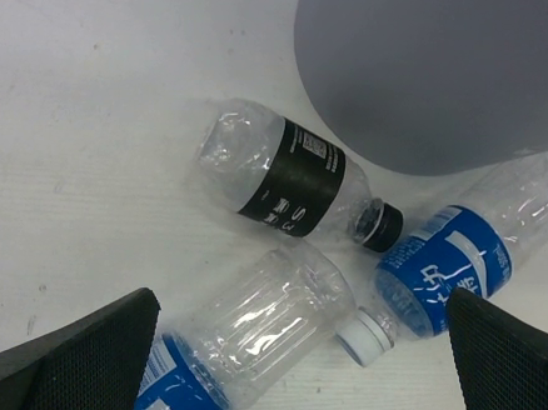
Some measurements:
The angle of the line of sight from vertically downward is 13 deg.
